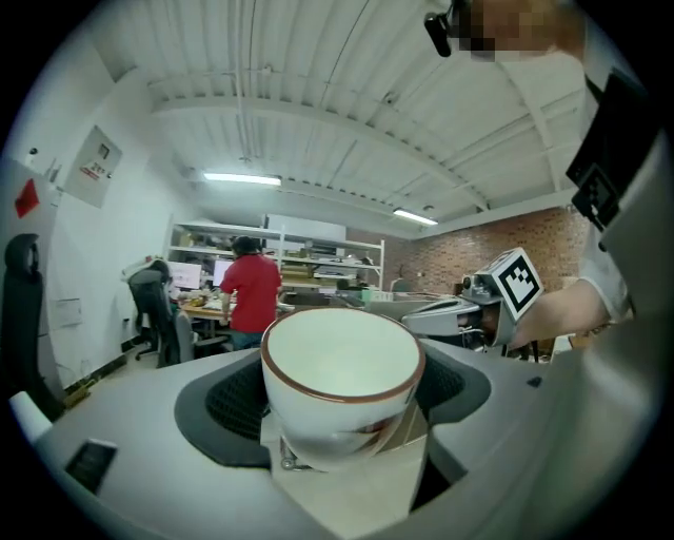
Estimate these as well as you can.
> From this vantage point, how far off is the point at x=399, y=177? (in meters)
Approximately 2.41 m
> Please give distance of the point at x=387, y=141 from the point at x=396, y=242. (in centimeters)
Approximately 400 cm
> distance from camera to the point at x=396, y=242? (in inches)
Approximately 206 in
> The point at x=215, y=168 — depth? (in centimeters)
Approximately 206 cm
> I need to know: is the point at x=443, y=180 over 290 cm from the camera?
Nope
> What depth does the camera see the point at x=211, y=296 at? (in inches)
Approximately 62 in
